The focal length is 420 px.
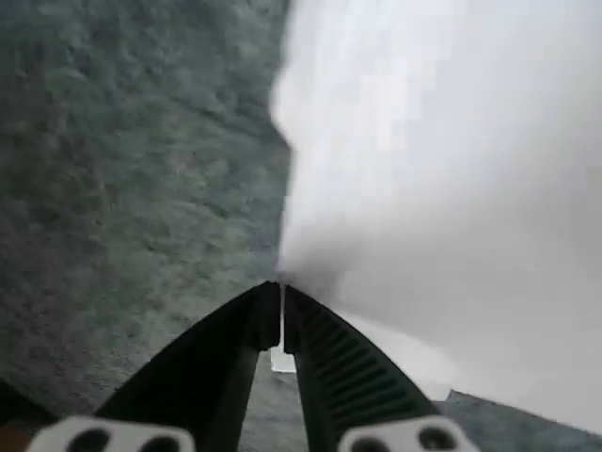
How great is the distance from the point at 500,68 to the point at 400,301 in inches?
3.08

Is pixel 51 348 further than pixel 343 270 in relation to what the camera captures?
Yes

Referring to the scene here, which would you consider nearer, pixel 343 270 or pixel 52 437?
pixel 52 437

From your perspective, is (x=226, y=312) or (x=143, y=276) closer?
(x=226, y=312)

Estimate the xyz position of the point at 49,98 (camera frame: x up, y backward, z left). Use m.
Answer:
(0.035, -0.117, 0.072)

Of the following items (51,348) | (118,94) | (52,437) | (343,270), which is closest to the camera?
(52,437)

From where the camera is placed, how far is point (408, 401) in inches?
3.38

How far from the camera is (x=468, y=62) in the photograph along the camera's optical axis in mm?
100

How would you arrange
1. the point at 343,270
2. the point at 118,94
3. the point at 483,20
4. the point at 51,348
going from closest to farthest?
the point at 483,20 < the point at 118,94 < the point at 343,270 < the point at 51,348

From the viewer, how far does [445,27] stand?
96 mm

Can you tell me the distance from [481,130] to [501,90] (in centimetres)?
1.1

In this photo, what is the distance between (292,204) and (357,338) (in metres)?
0.045

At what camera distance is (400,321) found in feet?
0.492

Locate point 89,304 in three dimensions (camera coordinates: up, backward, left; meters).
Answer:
(-0.032, -0.173, 0.090)

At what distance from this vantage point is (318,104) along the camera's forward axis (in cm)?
11.0

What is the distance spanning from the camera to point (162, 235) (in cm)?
14.5

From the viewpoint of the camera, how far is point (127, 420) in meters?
0.076

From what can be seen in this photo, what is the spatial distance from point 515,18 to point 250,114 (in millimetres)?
66

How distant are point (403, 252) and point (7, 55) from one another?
0.125 metres

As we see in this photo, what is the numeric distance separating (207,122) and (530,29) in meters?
0.081

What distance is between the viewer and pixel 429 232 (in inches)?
5.17

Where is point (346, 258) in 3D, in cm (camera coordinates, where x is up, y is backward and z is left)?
(-1.0, -13.7, -1.2)

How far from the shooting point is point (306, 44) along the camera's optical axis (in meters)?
0.101
